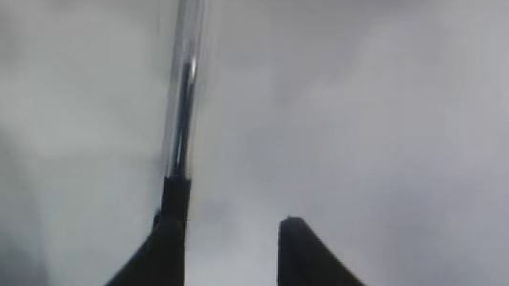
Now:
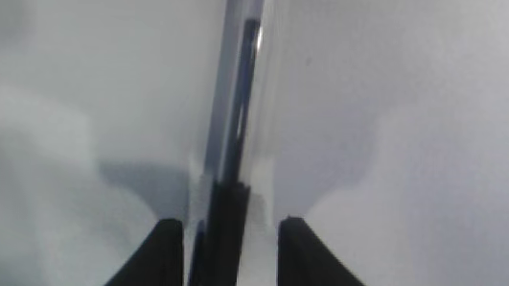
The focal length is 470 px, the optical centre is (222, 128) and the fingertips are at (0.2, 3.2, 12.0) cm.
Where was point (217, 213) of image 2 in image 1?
[165, 195]
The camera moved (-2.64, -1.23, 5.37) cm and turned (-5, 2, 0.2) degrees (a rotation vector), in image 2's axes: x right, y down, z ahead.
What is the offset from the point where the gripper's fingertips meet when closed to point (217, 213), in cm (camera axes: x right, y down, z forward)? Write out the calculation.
Same point in image 1: (165, 195)
Lens distortion: small
Without the rotation = (165, 195) rotated by (5, -2, -0.2) degrees = (149, 154)
Parallax in x = 149 − 217 = -68 px
Pixels from centre = 149 − 222 = -73 px
Depth = (focal length × move right − pixels from centre × move ahead) ÷ parallax = (470 × (-2.64) − (-73) × 5.37) ÷ (-68) = (-1240.8 − (-392.01)) ÷ (-68) = -848.79 ÷ (-68) = 12.5 cm
Right of the camera = (x − centre x) × depth ÷ focal length = (217 − 222) × 12.5 ÷ 470 = -0.1 cm
Down from the camera = (y − centre y) × depth ÷ focal length = (213 − 128) × 12.5 ÷ 470 = 2.3 cm
Offset = (right, down, depth) − fingertips = (-0.1, 2.3, 12.5) − (0.2, 3.2, 12.0) = (-0.3, -0.9, 0.5) cm
Is that point where the fingertips would close? maybe
